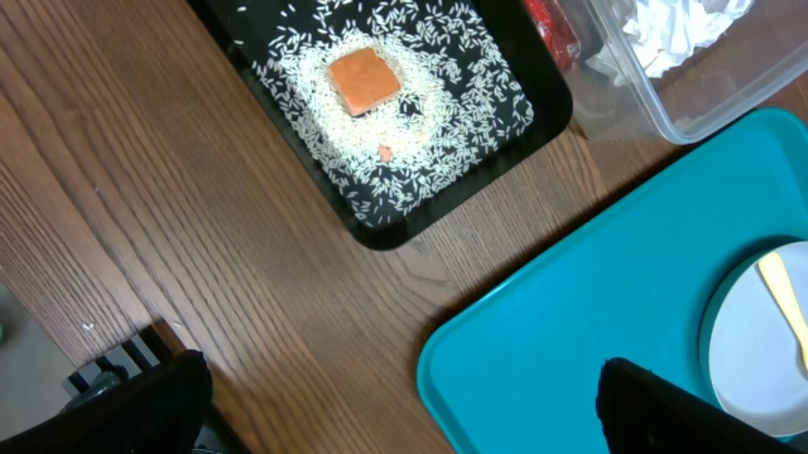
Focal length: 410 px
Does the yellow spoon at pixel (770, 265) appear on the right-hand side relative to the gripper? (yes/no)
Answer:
Yes
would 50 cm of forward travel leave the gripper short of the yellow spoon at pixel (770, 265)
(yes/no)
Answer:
No
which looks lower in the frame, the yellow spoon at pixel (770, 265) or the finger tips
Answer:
The finger tips
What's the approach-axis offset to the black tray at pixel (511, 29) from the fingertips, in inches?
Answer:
10.4
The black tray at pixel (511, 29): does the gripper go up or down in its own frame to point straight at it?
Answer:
up
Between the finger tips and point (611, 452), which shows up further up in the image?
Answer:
The finger tips
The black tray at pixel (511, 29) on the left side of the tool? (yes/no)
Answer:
No
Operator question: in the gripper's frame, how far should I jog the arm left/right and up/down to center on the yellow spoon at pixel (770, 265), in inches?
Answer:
right by 13.3; down by 4.9
